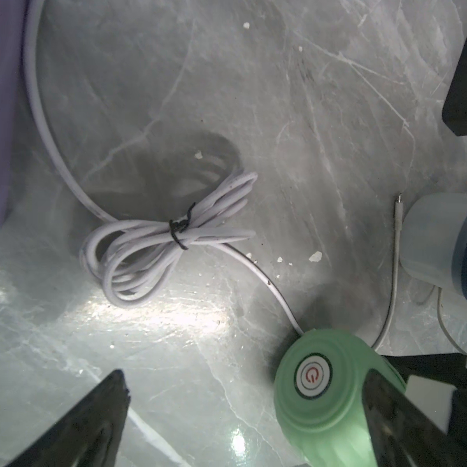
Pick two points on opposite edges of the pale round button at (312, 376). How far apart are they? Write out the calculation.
Physical size: about 2.4 cm
Edge pixels: (295, 376), (330, 376)
Apparent size = 330 - 295 = 35 px
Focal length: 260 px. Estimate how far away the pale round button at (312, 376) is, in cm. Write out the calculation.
Depth = focal length * physical size / apparent size = 260 * 2.4 / 35 = 17.8 cm
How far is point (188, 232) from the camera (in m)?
0.129
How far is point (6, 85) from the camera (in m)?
0.099
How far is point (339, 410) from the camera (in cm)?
15.5
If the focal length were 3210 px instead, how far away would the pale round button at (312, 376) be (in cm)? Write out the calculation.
Depth = focal length * physical size / apparent size = 3210 * 2.4 / 35 = 220.1 cm
